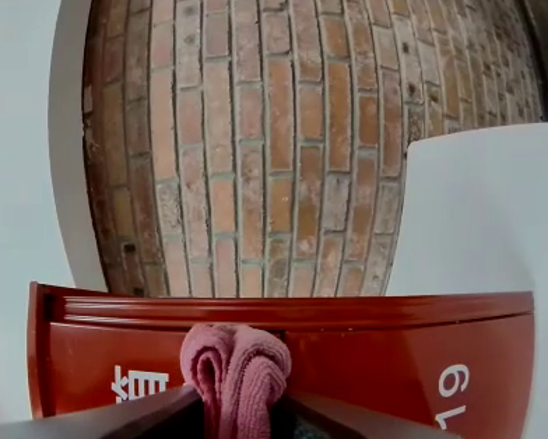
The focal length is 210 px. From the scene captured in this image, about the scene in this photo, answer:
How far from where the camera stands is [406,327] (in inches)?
5.02

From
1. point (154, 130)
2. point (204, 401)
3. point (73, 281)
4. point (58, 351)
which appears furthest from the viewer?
point (154, 130)

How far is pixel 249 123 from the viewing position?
0.427m

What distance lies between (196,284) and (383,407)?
1.451 ft

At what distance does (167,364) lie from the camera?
0.102m

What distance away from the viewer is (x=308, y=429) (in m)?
0.049

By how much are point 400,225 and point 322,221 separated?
190mm

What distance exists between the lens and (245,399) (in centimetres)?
6.1

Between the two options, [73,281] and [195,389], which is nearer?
[195,389]

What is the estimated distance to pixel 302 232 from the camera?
1.512 ft

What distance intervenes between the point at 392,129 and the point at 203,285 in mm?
552

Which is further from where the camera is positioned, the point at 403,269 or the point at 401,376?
the point at 403,269

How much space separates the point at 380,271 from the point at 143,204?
573 mm

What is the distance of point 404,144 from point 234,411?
0.560 m

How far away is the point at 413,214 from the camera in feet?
1.420

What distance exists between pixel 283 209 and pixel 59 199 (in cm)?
43.7

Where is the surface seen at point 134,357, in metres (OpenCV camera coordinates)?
(-0.092, 0.088, 0.100)

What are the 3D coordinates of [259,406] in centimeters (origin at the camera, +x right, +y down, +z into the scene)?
(-0.3, 7.1, 6.0)

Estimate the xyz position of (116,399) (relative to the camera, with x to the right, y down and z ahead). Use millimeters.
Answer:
(-107, 118, 84)

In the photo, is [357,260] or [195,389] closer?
[195,389]

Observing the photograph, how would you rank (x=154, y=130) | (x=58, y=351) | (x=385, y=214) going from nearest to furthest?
(x=58, y=351), (x=154, y=130), (x=385, y=214)

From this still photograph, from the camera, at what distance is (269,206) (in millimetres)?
449

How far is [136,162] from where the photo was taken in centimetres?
41.1
